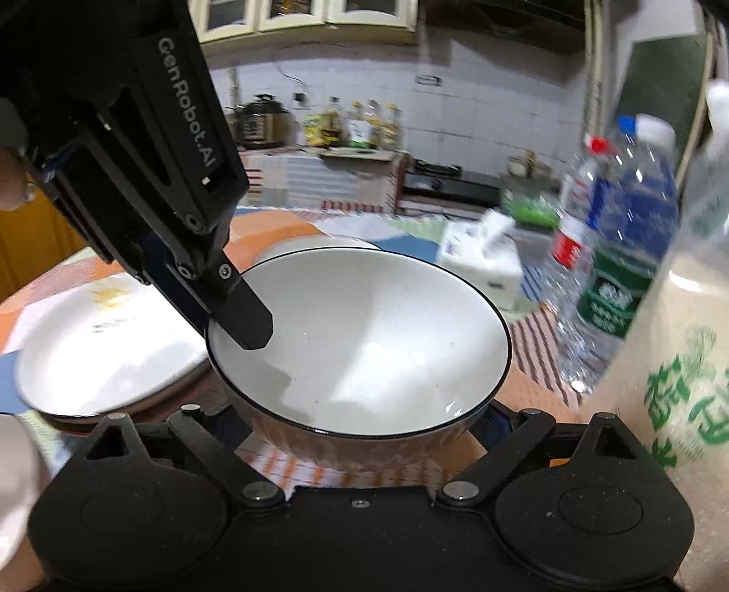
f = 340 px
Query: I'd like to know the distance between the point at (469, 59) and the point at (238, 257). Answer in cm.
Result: 159.1 centimeters or so.
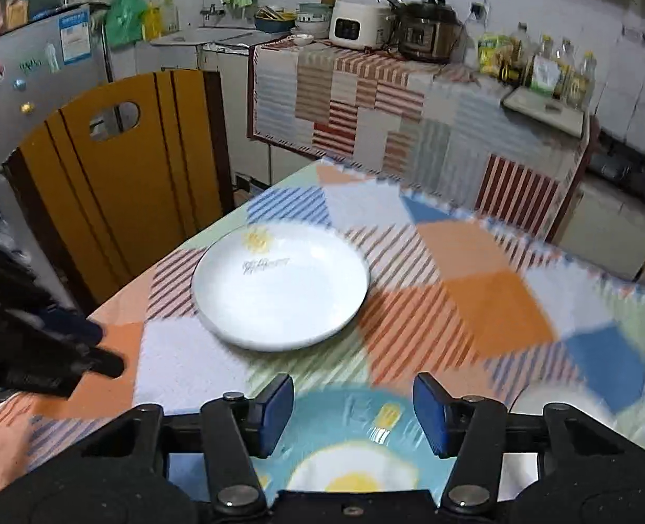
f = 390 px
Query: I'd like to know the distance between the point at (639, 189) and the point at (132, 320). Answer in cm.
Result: 141.9 centimeters or so.
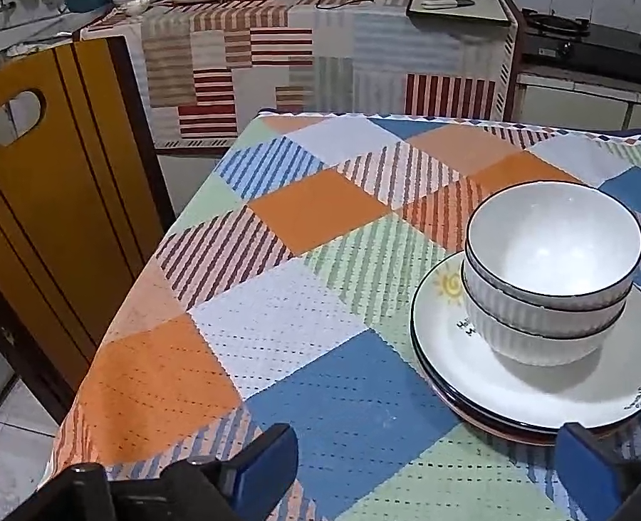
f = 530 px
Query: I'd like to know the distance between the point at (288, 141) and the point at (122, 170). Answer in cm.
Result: 25.3 centimeters or so.
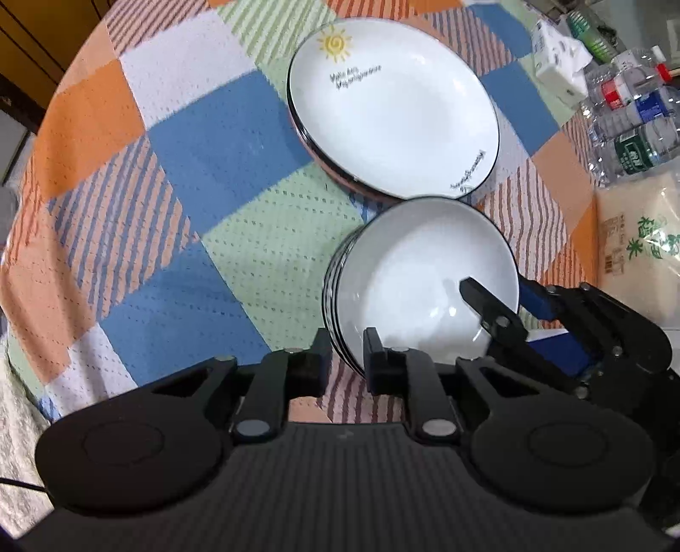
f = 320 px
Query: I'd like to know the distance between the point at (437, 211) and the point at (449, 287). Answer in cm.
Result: 4.7 centimeters or so.
